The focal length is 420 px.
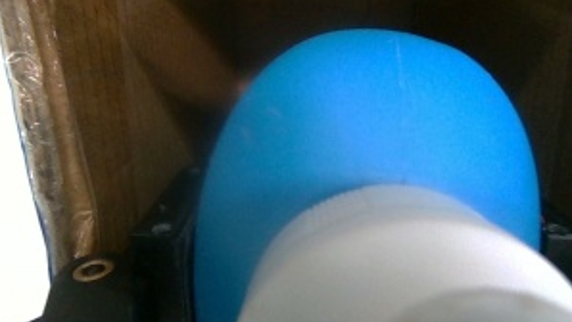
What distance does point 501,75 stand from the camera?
0.351 ft

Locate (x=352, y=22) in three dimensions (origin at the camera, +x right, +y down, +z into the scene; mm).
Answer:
(33, -69, 204)

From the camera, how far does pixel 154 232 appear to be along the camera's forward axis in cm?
7.1

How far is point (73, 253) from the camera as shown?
65 millimetres

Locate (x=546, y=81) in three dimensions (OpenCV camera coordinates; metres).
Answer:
(0.059, -0.018, 0.093)

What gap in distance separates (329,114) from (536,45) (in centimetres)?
6.5

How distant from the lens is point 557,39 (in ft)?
0.291

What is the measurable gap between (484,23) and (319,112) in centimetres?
8.1

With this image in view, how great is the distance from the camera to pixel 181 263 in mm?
71

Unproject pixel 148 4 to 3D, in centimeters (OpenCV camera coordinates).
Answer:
(-2.9, -3.3, 8.8)

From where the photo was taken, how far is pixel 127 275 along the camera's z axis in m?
0.065

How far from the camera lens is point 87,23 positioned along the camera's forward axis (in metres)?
0.065

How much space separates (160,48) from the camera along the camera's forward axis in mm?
93

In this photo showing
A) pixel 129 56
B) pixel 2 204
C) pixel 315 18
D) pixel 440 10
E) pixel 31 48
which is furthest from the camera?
pixel 2 204

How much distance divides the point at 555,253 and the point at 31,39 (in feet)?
0.288

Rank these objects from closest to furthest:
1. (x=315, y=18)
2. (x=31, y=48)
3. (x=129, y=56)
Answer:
1. (x=31, y=48)
2. (x=129, y=56)
3. (x=315, y=18)

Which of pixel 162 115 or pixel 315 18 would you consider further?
pixel 315 18

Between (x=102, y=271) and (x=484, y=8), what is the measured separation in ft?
0.389

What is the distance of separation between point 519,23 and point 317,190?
0.079 m

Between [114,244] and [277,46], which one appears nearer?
[114,244]

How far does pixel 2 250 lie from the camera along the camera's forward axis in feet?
0.838

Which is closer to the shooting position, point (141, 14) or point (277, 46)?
point (141, 14)
